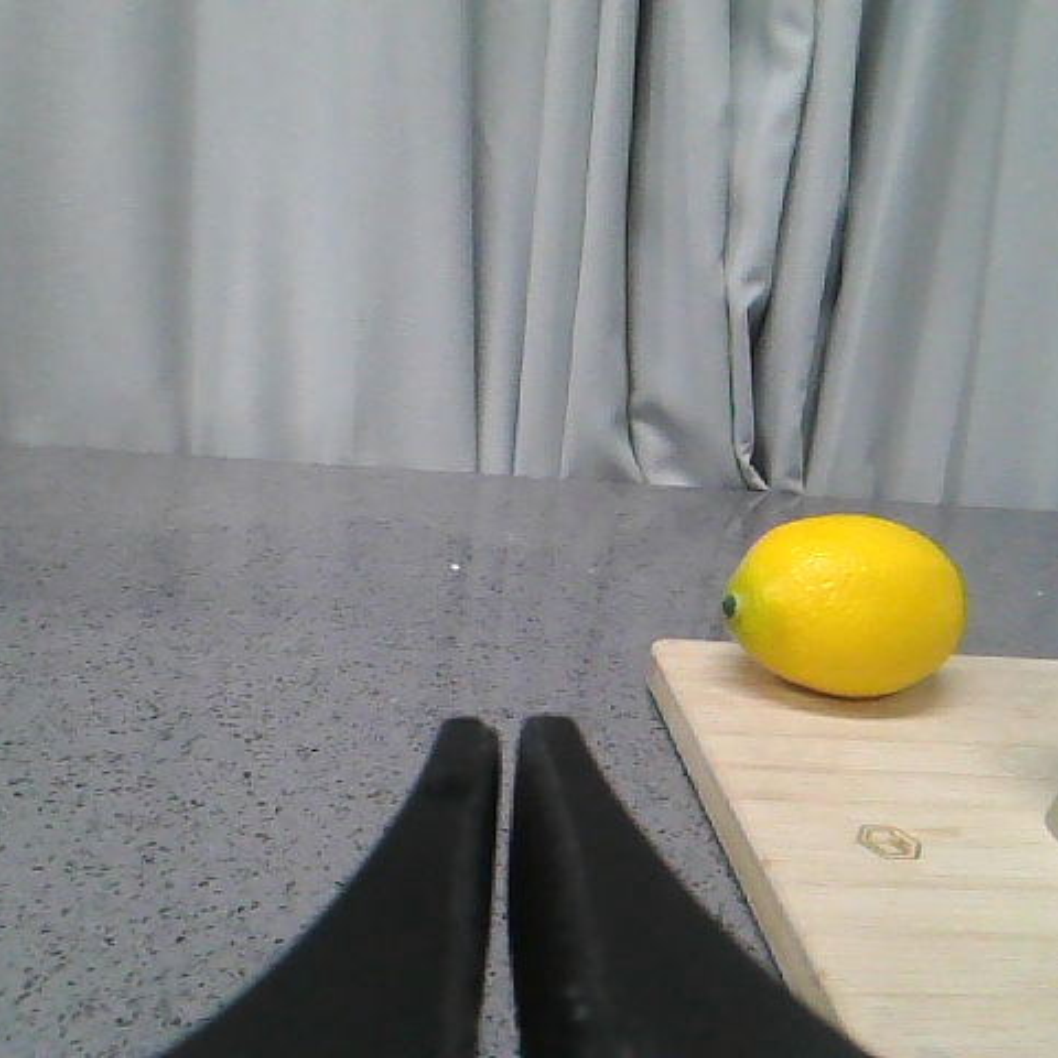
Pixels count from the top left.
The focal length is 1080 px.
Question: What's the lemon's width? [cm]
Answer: 8.2 centimetres.

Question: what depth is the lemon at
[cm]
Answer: 36.6 centimetres.

